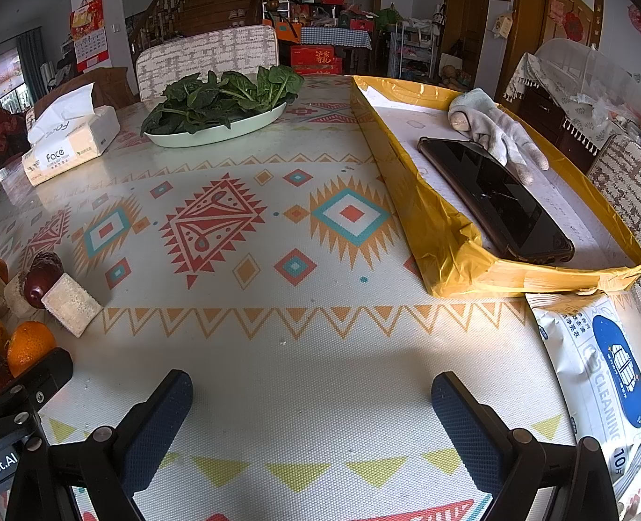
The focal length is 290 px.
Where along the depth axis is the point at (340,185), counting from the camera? 20.8cm
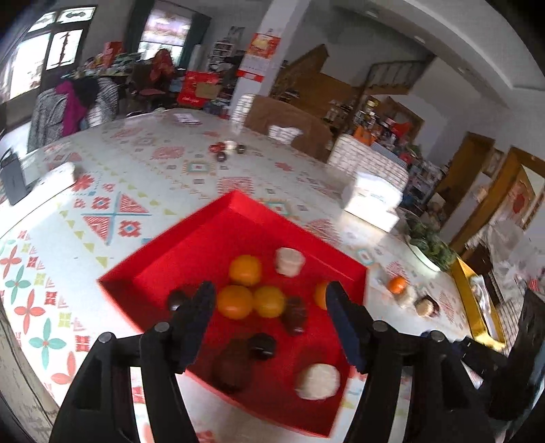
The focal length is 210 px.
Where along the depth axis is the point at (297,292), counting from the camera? 24.8cm
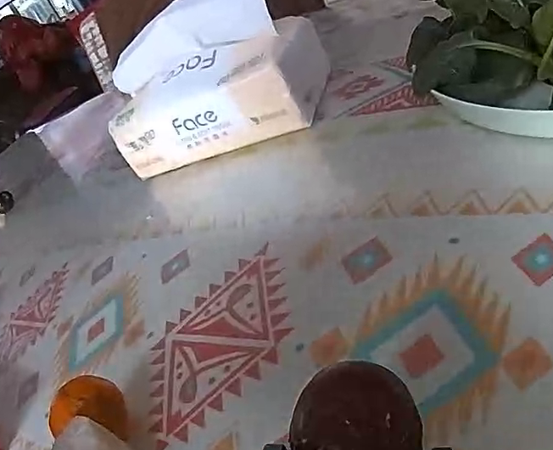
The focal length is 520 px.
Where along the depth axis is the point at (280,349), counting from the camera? 19.6cm
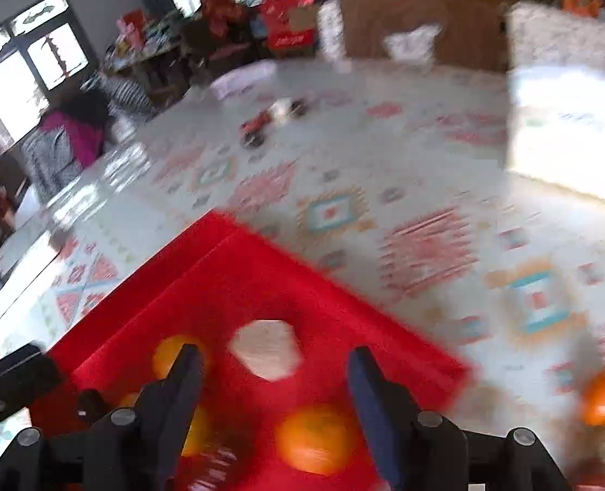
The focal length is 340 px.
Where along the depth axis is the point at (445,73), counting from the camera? 48.6cm
